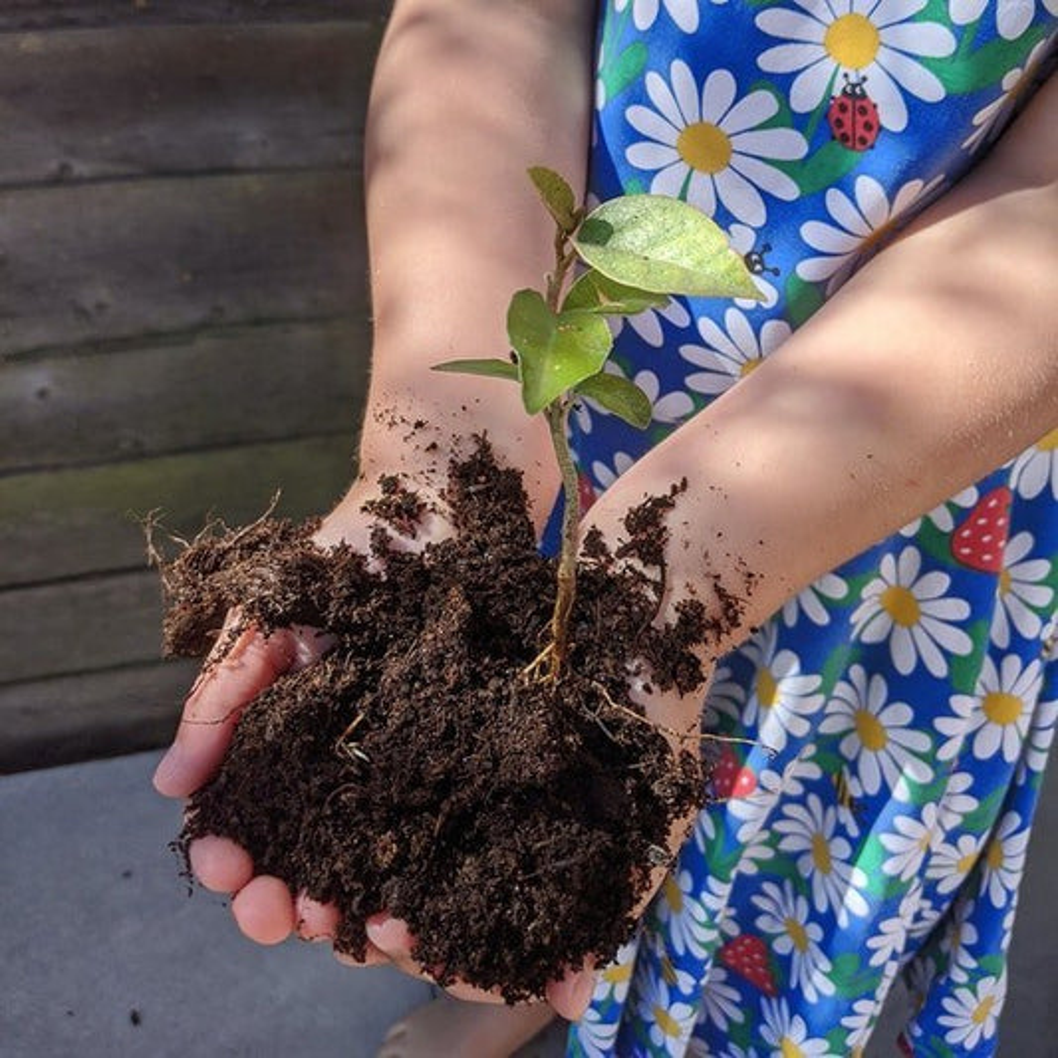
> Compare the point at (735, 421) with the plant stem seen at (568, 483): which one is closer to the camera? Use a full sentence.
Between the plant stem seen at (568, 483) and the point at (735, 421), the nearer to the camera turns out to be the plant stem seen at (568, 483).
> Compare the point at (763, 413) with the small plant seen at (582, 334): which one is closer to the camera? Use a full sentence.
Between the small plant seen at (582, 334) and the point at (763, 413), the nearer to the camera turns out to be the small plant seen at (582, 334).
> Compare the point at (266, 636) with the green leaf seen at (663, 249): which one is closer to the camera? Use a full sentence.
Between the green leaf seen at (663, 249) and the point at (266, 636), the nearer to the camera turns out to be the green leaf seen at (663, 249).
> does the point at (1021, 261) sit further than 56 inches away from the lens
no
> I'd like to know the distance between the green leaf seen at (663, 249) and the point at (266, 636). Use a full sentence.
The distance separating the green leaf seen at (663, 249) and the point at (266, 636) is roughly 7 inches.
